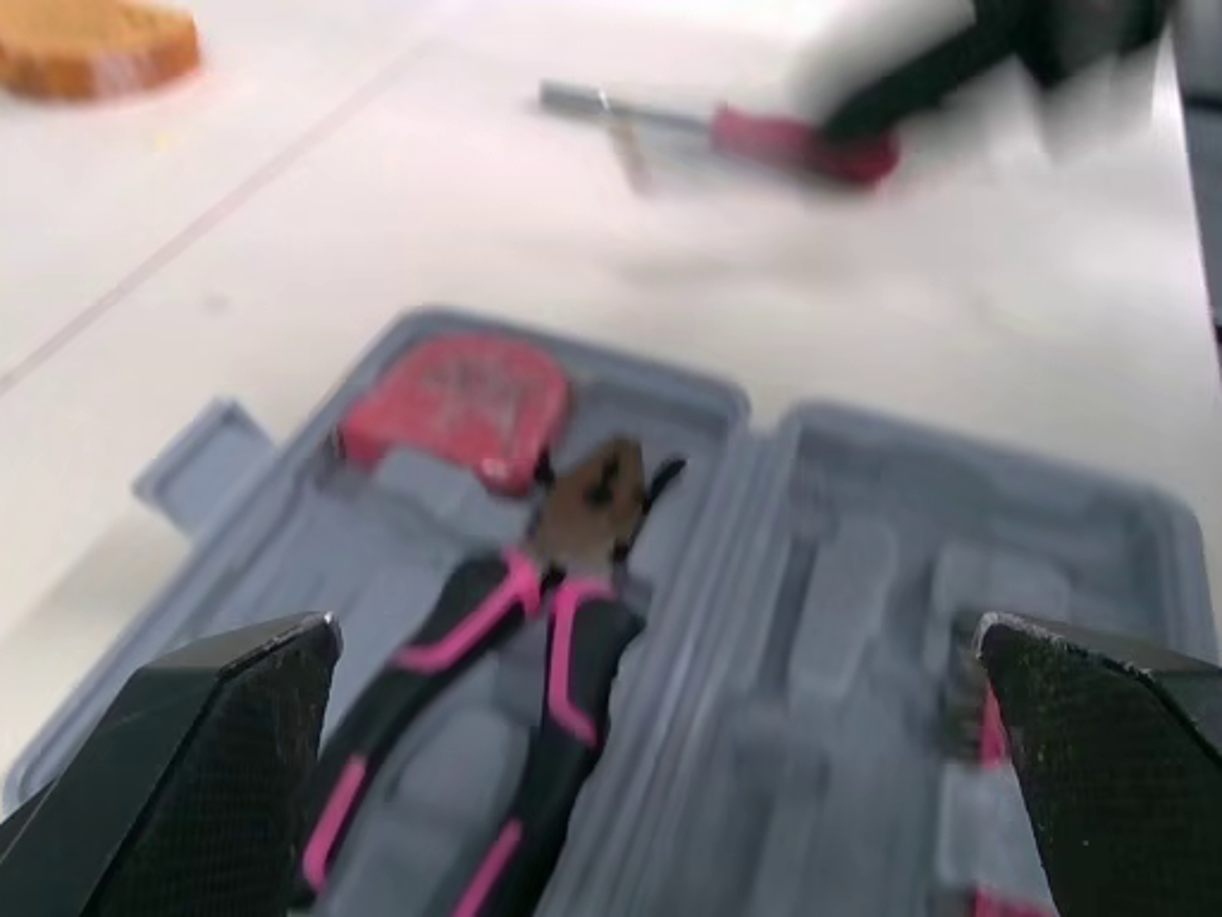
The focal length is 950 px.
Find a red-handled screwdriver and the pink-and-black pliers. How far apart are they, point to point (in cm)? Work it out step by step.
Red-handled screwdriver: pixel (774, 142), depth ≈ 42.1 cm
Pink-and-black pliers: pixel (593, 512), depth ≈ 25.5 cm
Gap across the image ≈ 19.5 cm
Depth gap = 42.1 − 25.5 = 16.6 cm
Distance = √(gap across the image² + depth gap²) = √(19.5² + 16.6²) = 25.6 cm
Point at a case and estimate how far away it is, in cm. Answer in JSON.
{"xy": [779, 822], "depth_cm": 20.5}
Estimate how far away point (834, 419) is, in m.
0.282
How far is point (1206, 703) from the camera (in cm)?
7.1
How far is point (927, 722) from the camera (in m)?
0.225
